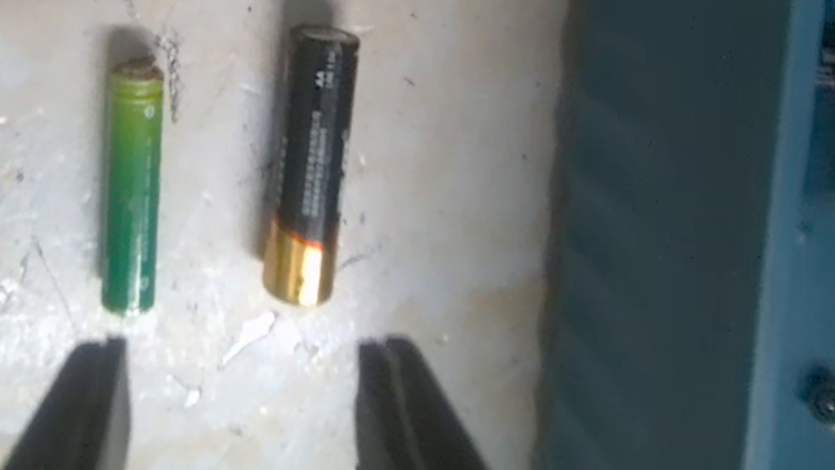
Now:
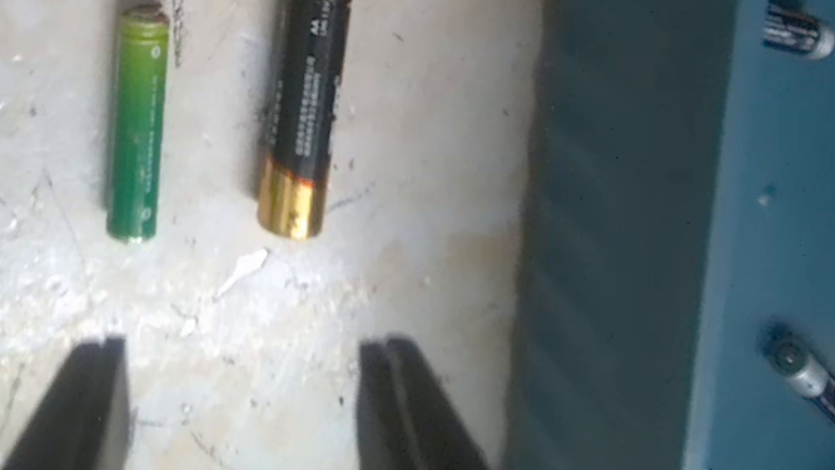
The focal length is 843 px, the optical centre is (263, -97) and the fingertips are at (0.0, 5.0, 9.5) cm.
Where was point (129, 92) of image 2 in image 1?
[123, 154]
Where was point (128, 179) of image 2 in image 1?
[124, 248]
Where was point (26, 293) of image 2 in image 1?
[17, 371]
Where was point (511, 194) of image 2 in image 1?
[532, 243]
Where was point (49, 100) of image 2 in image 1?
[37, 164]
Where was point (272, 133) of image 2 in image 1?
[277, 191]
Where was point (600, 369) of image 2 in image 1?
[635, 439]
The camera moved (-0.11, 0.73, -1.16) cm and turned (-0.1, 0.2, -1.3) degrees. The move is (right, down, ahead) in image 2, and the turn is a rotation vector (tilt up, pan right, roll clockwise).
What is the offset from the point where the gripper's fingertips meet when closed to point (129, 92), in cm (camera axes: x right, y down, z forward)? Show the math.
In image 1: (123, 154)
Lens distortion: small
With the camera's turn undone = (123, 154) rotated by (0.1, -0.2, 1.3) degrees = (114, 149)
Disparity in y = 149 - 92 = 57 px
Pixels from centre = 149 - (-97) = 246 px
Depth = (focal length * move down - pixels from centre * move ahead) / disparity = (843 * 0.73 - 246 * (-1.16)) / 57 = (615.39 - (-285.36)) / 57 = 900.75 / 57 = 15.8 cm
Right of the camera: about -2.5 cm
Down from the camera: about 3.3 cm
From the fingertips = (right, down, depth) - fingertips = (-2.5, 3.3, 15.8) - (0.0, 5.0, 9.5) = (-2.5, -1.7, 6.3) cm
Between the fingers? no
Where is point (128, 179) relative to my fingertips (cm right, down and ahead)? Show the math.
In image 1: (124, 248)
Lens distortion: small
With the camera's turn undone = (124, 248) rotated by (0.1, -0.2, 1.3) degrees = (113, 243)
Disparity in y = 243 - 179 = 64 px
Pixels from centre = 243 - (-97) = 340 px
Depth = (focal length * move down - pixels from centre * move ahead) / disparity = (843 * 0.73 - 340 * (-1.16)) / 64 = (615.39 - (-394.4)) / 64 = 1009.79 / 64 = 15.8 cm
Right of the camera: about -2.5 cm
Down from the camera: about 4.8 cm
From the fingertips = (right, down, depth) - fingertips = (-2.5, 4.8, 15.8) - (0.0, 5.0, 9.5) = (-2.5, -0.2, 6.3) cm
Between the fingers? no
